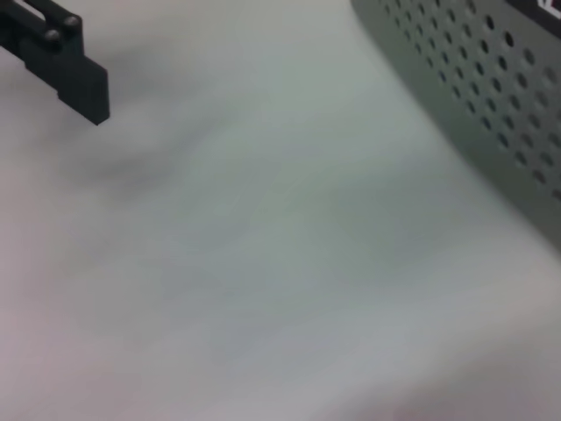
1. I'd like to know the distance between the spot at (324, 156) and the spot at (164, 31). Answer in inches.
5.9 inches.
2. I'd like to know the distance between the spot at (262, 119) and the spot at (505, 356). Answer in inches.
6.5 inches.
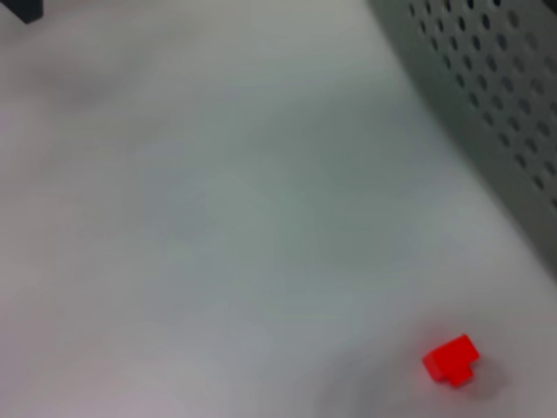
3. I'd like to know the distance between the spot at (365, 171) and the spot at (368, 237). Answer in inches.
1.3 inches.
4. I'd like to know the distance between the spot at (215, 215) and the spot at (312, 285). Answer in inches.
2.1 inches.
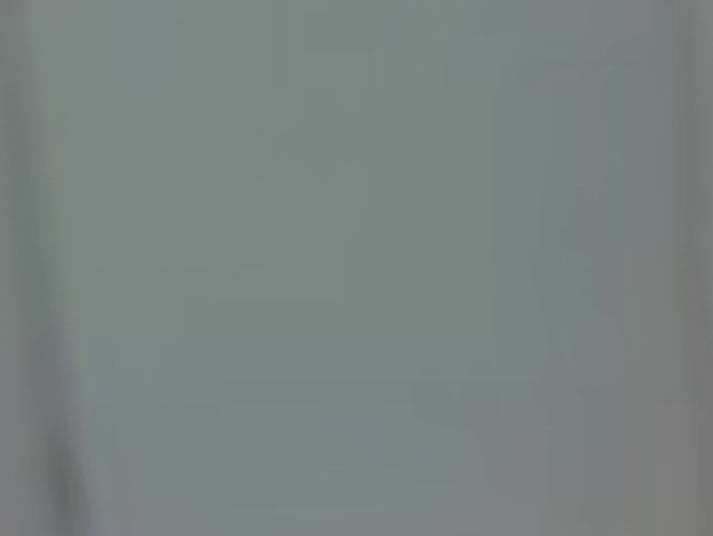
5. I'd like to know the distance between the spot at (156, 151) and the spot at (329, 235). Answer in inches.
2.7 inches.
6. I'd like to know the distance between the spot at (388, 413) and the spot at (72, 30). Answer in inches.
7.0 inches.
